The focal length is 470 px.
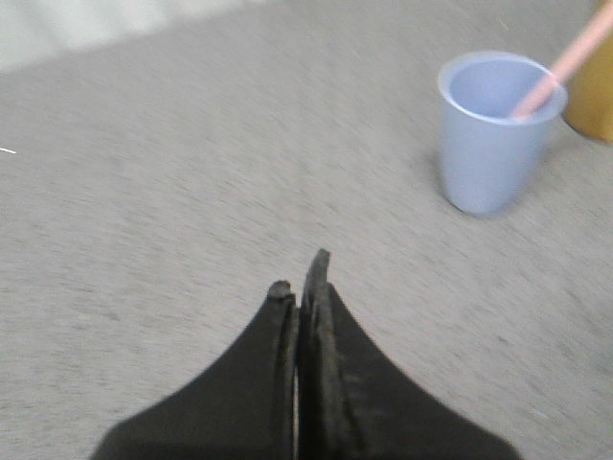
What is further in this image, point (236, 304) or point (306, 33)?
point (306, 33)

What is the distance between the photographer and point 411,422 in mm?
65

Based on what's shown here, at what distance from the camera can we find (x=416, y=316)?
33.7cm

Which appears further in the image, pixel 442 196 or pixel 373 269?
pixel 442 196

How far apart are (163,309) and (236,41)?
0.421m

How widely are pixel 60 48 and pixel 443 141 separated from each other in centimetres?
53.4

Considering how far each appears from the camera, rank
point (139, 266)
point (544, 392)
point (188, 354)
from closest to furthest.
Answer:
1. point (544, 392)
2. point (188, 354)
3. point (139, 266)

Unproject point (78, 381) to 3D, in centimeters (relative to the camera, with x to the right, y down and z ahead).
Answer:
(-15.9, 12.0, 32.9)

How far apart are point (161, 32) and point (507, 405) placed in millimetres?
622

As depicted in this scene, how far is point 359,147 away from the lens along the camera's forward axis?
47.5 centimetres

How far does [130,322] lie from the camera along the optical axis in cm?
35.9

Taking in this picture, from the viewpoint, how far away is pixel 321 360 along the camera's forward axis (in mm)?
87

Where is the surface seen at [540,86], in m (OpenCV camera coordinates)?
(0.163, -0.085, 0.332)

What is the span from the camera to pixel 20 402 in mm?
322

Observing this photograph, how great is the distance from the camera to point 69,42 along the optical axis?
2.061ft

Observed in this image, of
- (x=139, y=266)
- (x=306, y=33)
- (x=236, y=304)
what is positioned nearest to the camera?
(x=236, y=304)

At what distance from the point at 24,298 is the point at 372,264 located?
0.928 feet

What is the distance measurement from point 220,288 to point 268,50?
14.84 inches

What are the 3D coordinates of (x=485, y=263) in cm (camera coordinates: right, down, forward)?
(13.7, 4.2, 36.3)

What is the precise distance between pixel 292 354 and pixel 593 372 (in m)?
0.284

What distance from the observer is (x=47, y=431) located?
30.7 centimetres

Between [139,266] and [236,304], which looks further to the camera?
[139,266]

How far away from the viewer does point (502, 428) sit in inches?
11.06
